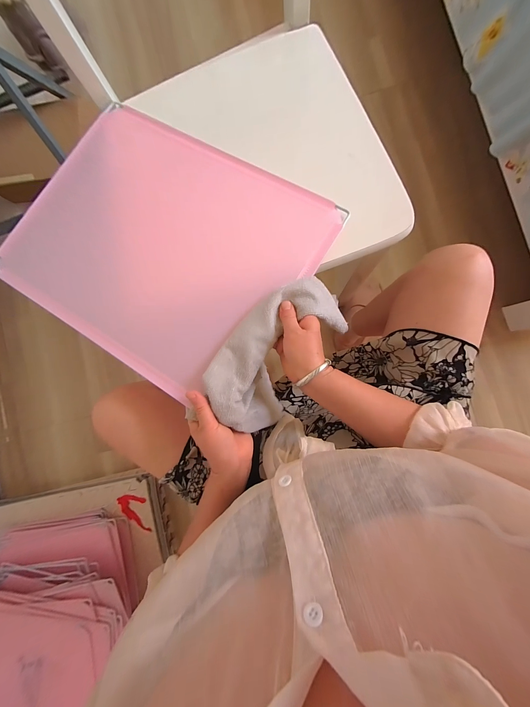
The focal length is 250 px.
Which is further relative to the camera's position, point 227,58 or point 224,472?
point 227,58

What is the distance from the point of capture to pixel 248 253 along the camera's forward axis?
449mm

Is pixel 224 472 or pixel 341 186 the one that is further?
pixel 341 186

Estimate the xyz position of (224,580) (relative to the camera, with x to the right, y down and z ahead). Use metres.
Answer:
(-0.030, 0.166, 0.183)

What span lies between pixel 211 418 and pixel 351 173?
401mm

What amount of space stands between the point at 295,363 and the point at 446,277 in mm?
246

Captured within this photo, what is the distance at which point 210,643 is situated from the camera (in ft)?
0.53

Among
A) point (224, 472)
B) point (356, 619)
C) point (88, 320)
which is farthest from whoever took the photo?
point (88, 320)

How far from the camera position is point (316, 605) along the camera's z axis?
14.8cm

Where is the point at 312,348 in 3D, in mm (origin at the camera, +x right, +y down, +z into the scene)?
(56, -6, 297)

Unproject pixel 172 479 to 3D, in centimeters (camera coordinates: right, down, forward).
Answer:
(-14.7, 20.0, 39.7)

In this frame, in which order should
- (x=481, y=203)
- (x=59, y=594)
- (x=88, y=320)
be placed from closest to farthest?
(x=88, y=320) < (x=59, y=594) < (x=481, y=203)

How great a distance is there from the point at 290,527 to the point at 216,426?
0.14 m

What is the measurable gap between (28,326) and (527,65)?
152.5cm

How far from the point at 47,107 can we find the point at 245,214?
962mm

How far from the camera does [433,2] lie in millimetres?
785

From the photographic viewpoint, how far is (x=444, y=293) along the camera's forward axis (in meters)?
0.35

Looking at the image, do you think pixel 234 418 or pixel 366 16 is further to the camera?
pixel 366 16

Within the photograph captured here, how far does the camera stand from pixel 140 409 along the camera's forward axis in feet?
1.32

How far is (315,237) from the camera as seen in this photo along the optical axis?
38.9 cm

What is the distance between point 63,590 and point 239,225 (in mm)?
1007

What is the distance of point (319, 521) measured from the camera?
17.7 centimetres

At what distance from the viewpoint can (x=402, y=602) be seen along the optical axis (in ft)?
0.44
